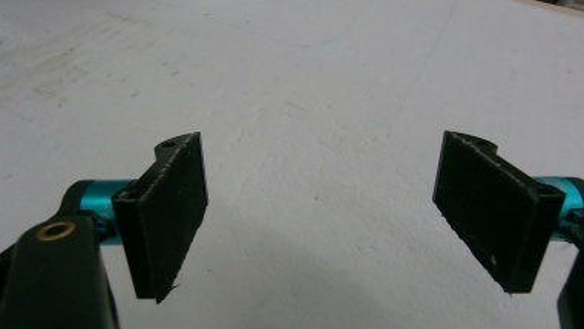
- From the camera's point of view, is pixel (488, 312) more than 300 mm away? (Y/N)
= N
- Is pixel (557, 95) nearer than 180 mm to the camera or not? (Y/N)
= N
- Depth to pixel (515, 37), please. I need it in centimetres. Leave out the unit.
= 28.5
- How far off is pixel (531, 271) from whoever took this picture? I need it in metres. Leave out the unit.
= 0.078
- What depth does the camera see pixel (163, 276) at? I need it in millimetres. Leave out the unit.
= 79
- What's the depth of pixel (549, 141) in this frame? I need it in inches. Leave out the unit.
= 7.9
